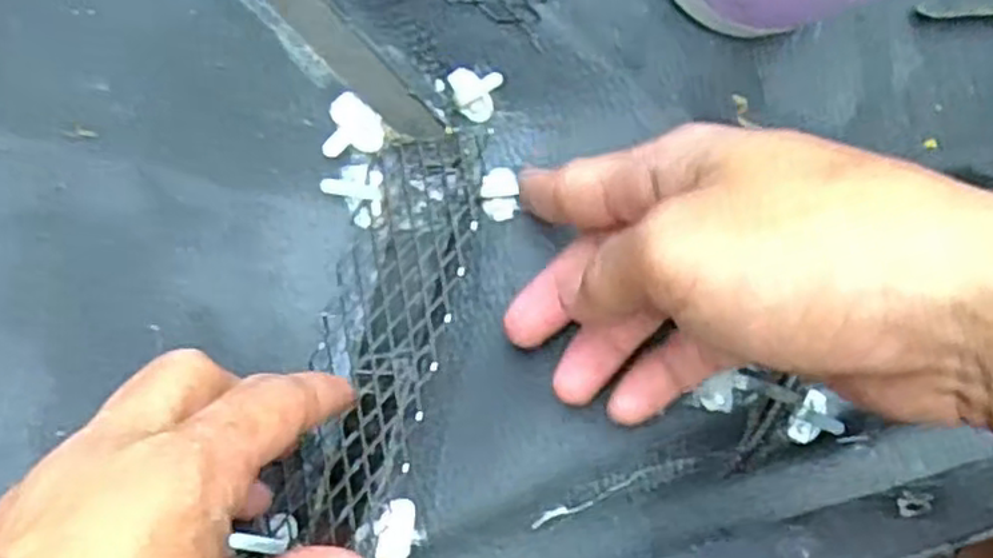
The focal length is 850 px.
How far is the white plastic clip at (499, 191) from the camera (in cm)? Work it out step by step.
Endpoints: (499, 167), (499, 221)
Real size ≈ 2.1 cm
Size in pixels = 221 - 167 = 54 px
Distance = focal length · real size / size in pixels = 850 · 2.1 / 54 = 33.1 cm
